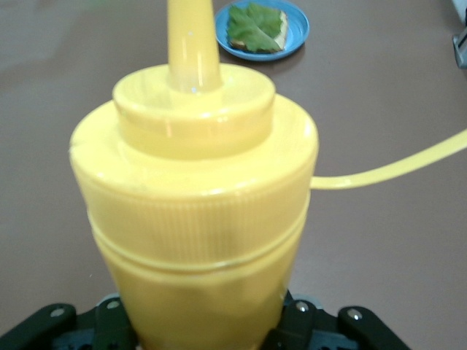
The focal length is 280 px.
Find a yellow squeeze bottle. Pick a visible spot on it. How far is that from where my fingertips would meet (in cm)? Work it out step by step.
Where the fingertips would meet: at (216, 278), depth ≈ 16.4 cm
Yellow squeeze bottle: at (193, 165), depth ≈ 6.6 cm
Ahead = object depth - fingertip depth = 6.6 - 16.4 = -9.8 cm
Right of the fingertips ≈ 0.1 cm
Down from the fingertips ≈ -6.2 cm
Straight-line distance = √(ahead² + right² + down²) = √((-9.8)² + 0.1² + (-6.2)²) = 11.6 cm
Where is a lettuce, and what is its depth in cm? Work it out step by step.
Location: (255, 25)
Opposite edges: (228, 25), (280, 28)
Span in the image = √((280 - 228)² + (28 - 25)²) = 52 px
Actual span ≈ 10.9 cm
Distance from the camera = focal length · actual span / span in the image = 280 · 10.9 / 52 = 58.7 cm
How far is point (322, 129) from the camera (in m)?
0.475
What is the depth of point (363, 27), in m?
0.605
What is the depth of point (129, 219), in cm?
6.2
